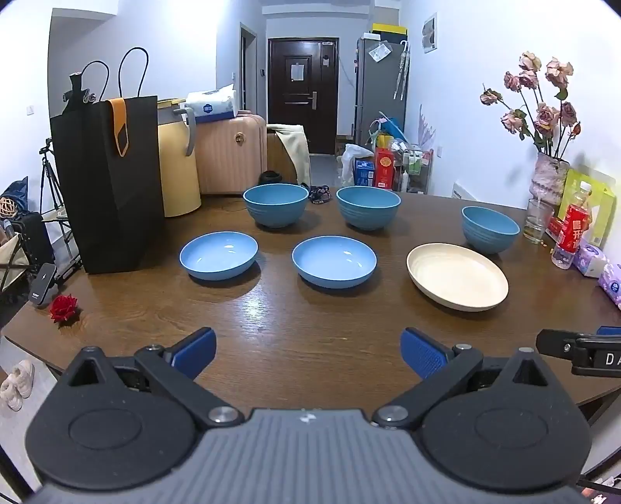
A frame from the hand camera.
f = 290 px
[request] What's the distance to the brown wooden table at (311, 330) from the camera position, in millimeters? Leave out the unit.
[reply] 395
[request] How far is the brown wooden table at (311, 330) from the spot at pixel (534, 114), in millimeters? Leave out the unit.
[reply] 1186
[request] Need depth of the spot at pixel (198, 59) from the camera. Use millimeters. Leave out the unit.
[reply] 2299
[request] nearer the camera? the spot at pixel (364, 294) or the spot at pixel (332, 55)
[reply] spot at pixel (364, 294)
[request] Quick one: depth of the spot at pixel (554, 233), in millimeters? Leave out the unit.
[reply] 652
